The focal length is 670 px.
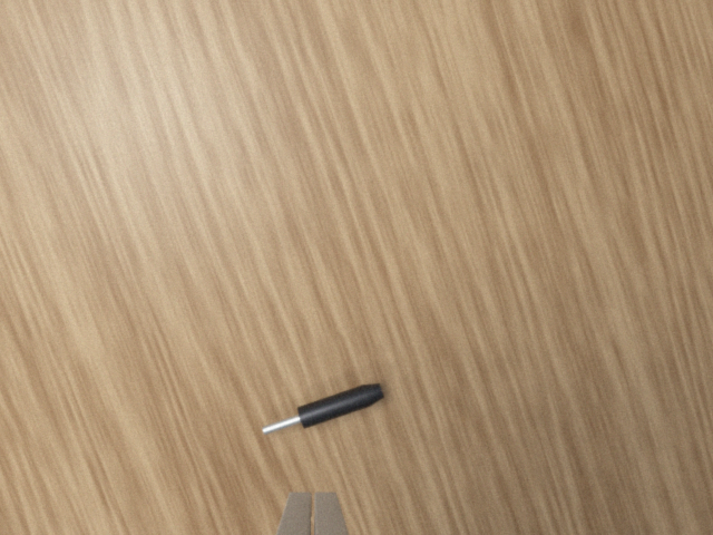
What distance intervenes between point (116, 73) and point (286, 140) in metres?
0.079

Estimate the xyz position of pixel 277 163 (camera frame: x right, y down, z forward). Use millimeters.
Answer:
(-34, -45, 292)

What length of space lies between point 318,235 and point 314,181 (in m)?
0.024

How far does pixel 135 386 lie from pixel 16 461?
65 mm

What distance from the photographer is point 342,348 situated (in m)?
0.301

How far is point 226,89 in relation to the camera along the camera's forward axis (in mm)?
288

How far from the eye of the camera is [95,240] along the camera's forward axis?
29.1cm

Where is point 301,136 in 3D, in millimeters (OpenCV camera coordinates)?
(-24, -57, 291)

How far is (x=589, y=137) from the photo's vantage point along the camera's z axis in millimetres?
297

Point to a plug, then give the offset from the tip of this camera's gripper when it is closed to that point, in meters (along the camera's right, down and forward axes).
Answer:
[330, 407], offset (-0.001, 0.001, 0.131)

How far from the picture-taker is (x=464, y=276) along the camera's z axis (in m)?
0.300

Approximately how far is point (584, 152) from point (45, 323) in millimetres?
250

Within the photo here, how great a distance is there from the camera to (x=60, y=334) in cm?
29.5

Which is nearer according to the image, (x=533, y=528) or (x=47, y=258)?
(x=47, y=258)

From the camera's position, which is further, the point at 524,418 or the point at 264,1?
the point at 524,418

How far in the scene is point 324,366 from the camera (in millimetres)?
301

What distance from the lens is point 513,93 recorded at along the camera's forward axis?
29.3 centimetres
